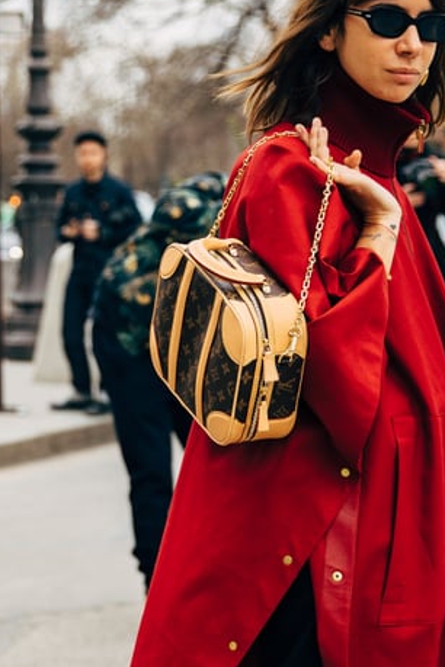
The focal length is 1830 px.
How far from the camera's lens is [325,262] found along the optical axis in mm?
2604

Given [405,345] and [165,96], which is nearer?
[405,345]

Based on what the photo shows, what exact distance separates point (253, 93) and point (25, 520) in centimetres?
597

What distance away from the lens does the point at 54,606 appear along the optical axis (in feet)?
21.5

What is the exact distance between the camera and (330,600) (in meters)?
2.55

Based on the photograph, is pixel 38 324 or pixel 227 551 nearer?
pixel 227 551

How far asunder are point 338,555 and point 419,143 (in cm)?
72

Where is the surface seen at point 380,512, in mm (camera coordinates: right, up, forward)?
(223, -252, 2566)

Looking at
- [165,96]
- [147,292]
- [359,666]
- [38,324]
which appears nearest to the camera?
[359,666]

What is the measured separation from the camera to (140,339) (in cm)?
557

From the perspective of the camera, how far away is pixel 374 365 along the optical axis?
2532 mm

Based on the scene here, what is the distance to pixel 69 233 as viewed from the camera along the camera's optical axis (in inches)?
460

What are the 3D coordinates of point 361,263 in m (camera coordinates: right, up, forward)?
(0.20, 0.10, 2.59)

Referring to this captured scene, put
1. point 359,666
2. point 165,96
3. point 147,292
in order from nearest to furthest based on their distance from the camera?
point 359,666 < point 147,292 < point 165,96

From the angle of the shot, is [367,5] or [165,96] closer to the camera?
[367,5]

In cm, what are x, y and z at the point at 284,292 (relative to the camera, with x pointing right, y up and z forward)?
(9, 6, 253)

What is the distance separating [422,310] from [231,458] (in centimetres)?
37

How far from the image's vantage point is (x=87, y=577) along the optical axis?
7075 millimetres

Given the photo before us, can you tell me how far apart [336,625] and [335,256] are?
0.53m

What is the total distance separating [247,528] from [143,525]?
324 centimetres

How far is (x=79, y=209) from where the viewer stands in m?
11.7

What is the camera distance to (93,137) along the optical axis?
38.7 ft

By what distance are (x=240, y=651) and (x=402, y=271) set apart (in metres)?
0.61
